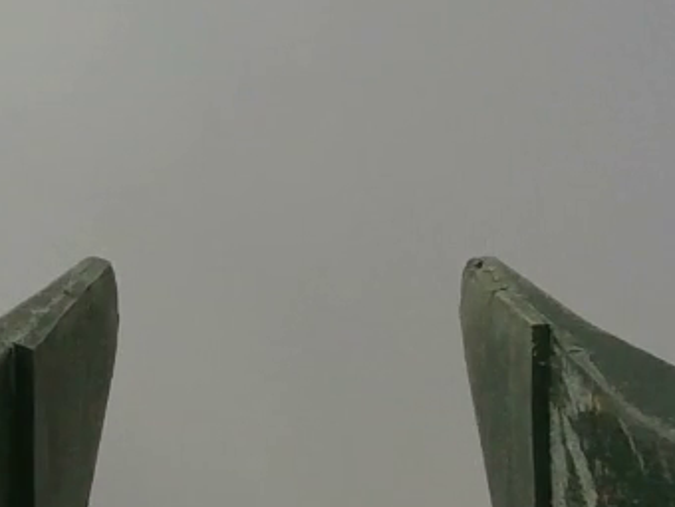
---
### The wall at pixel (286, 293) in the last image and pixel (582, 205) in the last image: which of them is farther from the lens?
The wall at pixel (286, 293) in the last image.

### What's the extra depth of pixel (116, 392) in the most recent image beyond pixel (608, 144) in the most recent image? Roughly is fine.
Around 206 mm, I think.

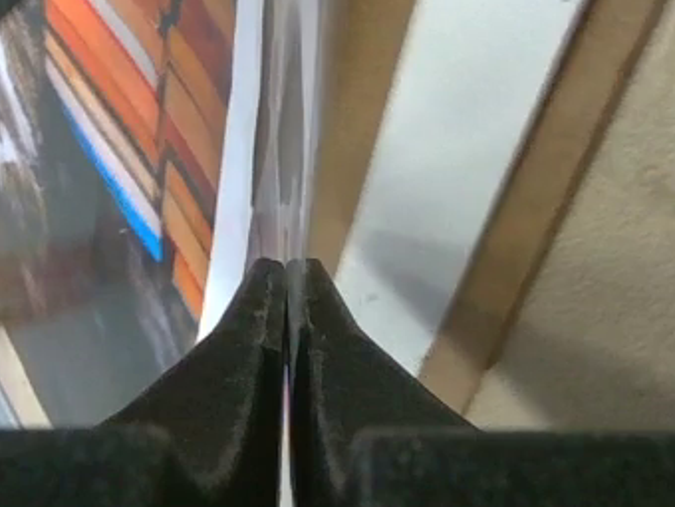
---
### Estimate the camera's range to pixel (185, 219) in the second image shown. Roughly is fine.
It's about 212 mm away.

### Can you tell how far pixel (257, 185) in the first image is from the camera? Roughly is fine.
Roughly 677 mm.

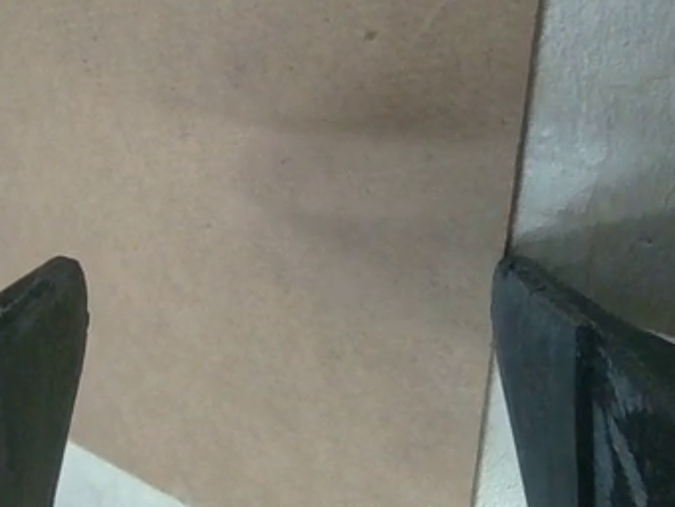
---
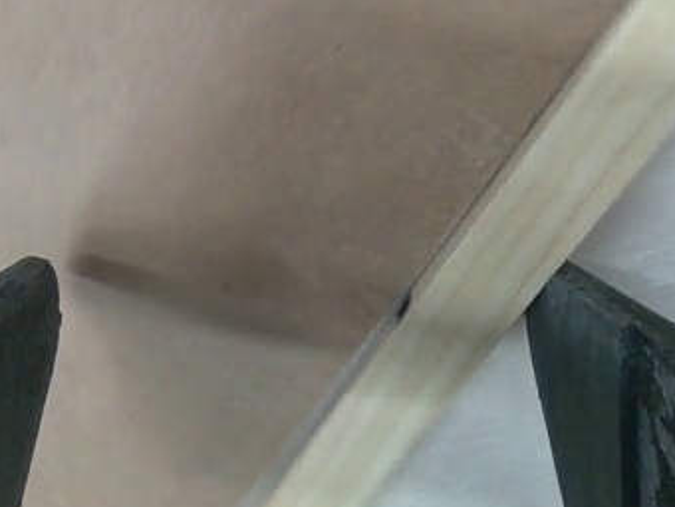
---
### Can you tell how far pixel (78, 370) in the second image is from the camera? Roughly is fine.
About 353 mm from the camera.

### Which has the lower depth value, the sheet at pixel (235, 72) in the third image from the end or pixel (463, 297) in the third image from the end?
Pixel (463, 297) in the third image from the end, by the look of it.

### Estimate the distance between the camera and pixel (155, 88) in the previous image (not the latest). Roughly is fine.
Looks like 167 mm.

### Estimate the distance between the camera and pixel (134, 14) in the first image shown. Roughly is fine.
It's 663 mm away.

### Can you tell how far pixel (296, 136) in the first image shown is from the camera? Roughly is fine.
653 mm or so.

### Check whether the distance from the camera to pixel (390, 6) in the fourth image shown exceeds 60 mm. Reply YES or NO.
YES

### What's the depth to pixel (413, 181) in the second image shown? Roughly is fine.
134 mm or so.

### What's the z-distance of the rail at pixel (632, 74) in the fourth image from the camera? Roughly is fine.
Approximately 128 mm.

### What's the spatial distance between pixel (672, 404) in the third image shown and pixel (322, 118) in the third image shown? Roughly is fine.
I'd say 83 mm.

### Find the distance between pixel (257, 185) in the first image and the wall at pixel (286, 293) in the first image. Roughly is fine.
Somewhere around 90 mm.

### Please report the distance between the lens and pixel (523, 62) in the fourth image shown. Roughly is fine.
Estimated at 133 mm.

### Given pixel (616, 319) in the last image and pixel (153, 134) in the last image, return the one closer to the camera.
Pretty sure it's pixel (616, 319) in the last image.

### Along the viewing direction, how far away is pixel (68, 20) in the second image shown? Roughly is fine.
I'd estimate 237 mm.

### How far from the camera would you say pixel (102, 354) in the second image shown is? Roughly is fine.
Somewhere near 315 mm.

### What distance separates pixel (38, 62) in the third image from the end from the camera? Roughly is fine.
Looks like 268 mm.

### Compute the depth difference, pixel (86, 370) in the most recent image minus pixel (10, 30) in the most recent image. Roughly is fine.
About 31 mm further away.

